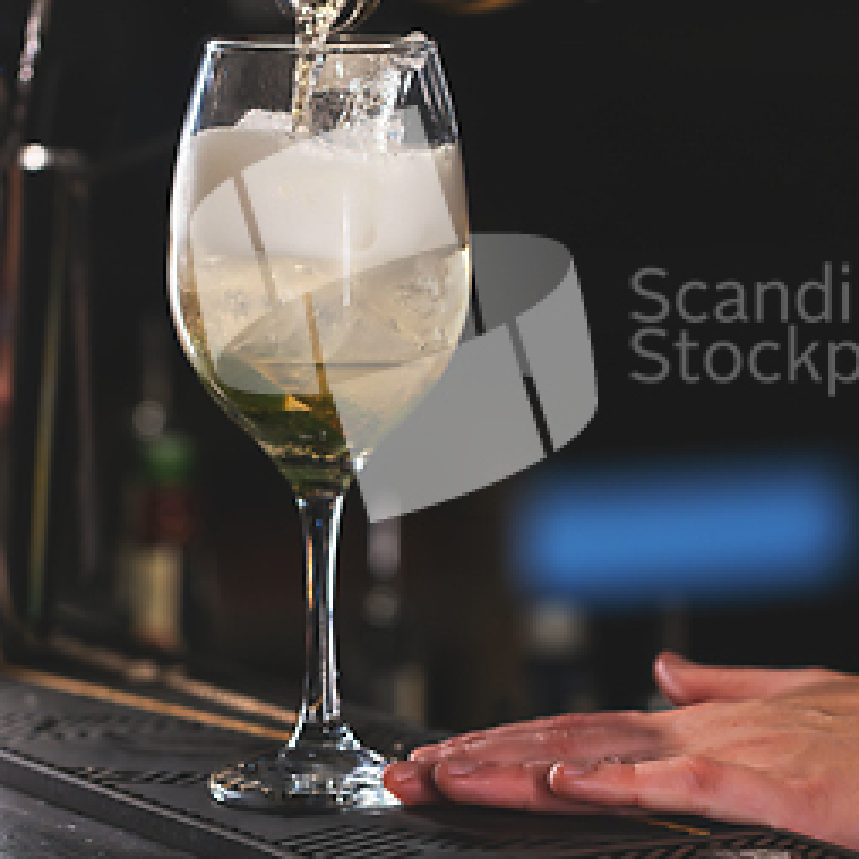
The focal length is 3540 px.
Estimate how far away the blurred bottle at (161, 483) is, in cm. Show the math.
Opposite edges: (165, 320), (151, 648)
Physical size: about 15.1 cm
Size in pixels = sqrt((165 - 151)^2 + (648 - 320)^2) = 328 px
Depth = focal length * physical size / size in pixels = 3540 * 15.1 / 328 = 163.0 cm
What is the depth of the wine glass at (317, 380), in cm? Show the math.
Opposite edges: (317, 42), (317, 810)
Physical size: about 22.6 cm
Size in pixels = 810 - 42 = 768 px
Depth = focal length * physical size / size in pixels = 3540 * 22.6 / 768 = 104.2 cm
